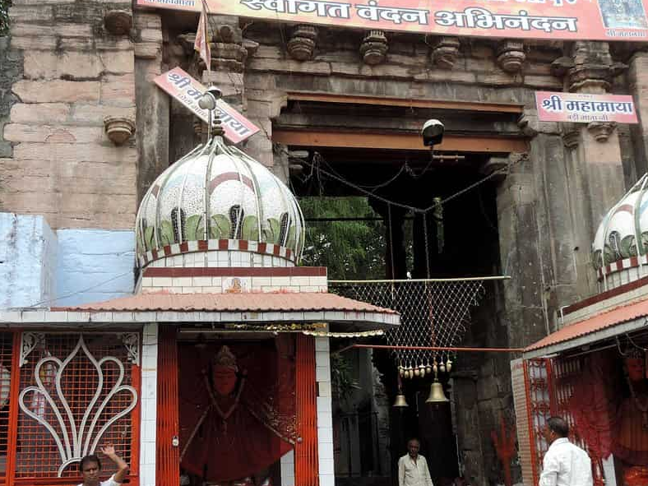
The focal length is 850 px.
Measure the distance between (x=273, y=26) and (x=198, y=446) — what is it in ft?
20.9

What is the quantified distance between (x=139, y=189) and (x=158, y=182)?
42.3 inches

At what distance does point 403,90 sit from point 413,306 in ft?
11.2

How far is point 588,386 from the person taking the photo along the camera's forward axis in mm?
10828

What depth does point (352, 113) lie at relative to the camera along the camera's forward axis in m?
13.5

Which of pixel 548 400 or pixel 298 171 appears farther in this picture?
pixel 298 171

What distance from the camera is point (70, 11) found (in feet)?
38.7

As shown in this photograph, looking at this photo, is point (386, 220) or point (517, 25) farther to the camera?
point (386, 220)

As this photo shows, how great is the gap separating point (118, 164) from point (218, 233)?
2.38 meters

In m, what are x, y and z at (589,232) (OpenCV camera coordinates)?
(4.01, -0.16, 12.89)

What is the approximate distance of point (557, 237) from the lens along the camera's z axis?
13.1 m

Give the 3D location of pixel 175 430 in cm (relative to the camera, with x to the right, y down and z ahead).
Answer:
(-151, 190, 854)

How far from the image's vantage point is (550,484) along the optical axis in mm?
6508

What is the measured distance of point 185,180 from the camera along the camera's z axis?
9972 mm

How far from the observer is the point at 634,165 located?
44.5 feet

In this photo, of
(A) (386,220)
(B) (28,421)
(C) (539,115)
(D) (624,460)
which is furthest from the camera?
(A) (386,220)

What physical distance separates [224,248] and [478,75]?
5.88 meters

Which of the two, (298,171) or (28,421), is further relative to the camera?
(298,171)

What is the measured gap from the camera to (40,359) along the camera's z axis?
849 cm

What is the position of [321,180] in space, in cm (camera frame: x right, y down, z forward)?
(-5, -113, 1536)

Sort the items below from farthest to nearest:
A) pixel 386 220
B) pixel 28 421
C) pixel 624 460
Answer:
pixel 386 220
pixel 624 460
pixel 28 421

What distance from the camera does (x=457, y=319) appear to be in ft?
45.1

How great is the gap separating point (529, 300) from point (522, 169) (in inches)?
85.1
